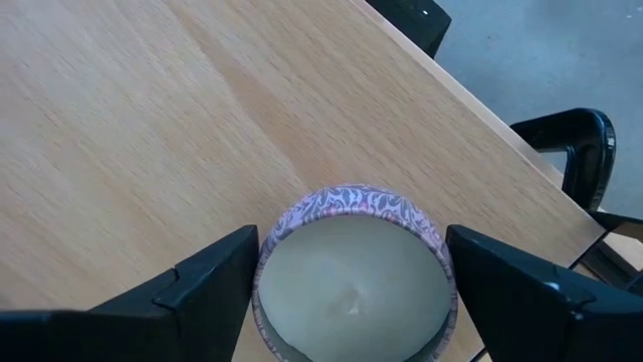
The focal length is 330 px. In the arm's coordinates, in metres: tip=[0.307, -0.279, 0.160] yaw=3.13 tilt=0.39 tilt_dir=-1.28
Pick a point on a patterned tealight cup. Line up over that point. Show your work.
Patterned tealight cup: pixel (351, 272)
Going straight down, the gripper lands at: (359, 236)
Error right in the image ≈ -0.002 m
Error up in the image ≈ -0.008 m
Image right, in the arm's axes = (cos(yaw), sin(yaw)) = (cos(3.13), sin(3.13)) = (-1.000, 0.012)
Image up, in the arm's axes = (-sin(yaw), cos(yaw)) = (-0.012, -1.000)
Move = error right * image right + error up * image up = -0.002 * (-1.000, 0.012) + (-0.008) * (-0.012, -1.000) = (0.002, 0.008) m
Target = tip + move = (0.307, -0.279) + (0.002, 0.008) = (0.309, -0.271) m
Length of the move = sqrt(0.002^2 + 0.008^2) = 0.008 m
Lined up already (within 0.02 m)? 0.008 < 0.02, so yes
